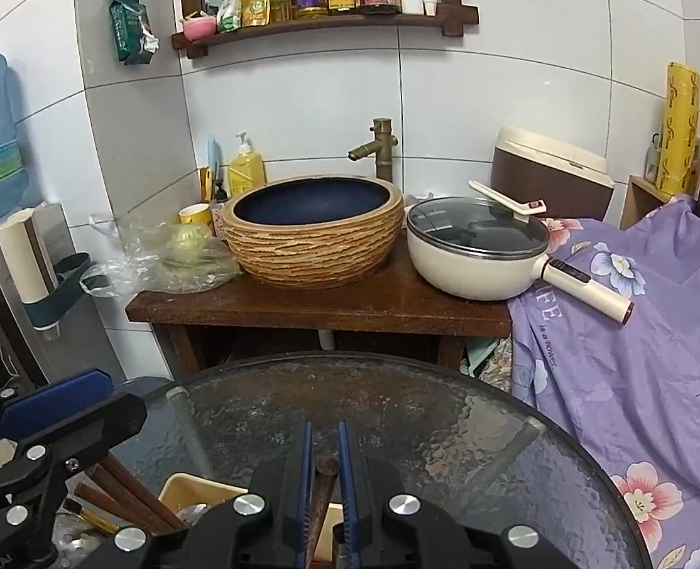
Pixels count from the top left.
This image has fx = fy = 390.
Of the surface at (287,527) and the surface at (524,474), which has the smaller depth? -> The surface at (287,527).
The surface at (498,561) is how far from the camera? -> 5.9 centimeters.
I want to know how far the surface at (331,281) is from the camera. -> 74.4 centimeters.
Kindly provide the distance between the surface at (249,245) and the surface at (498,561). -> 70.0 centimeters.
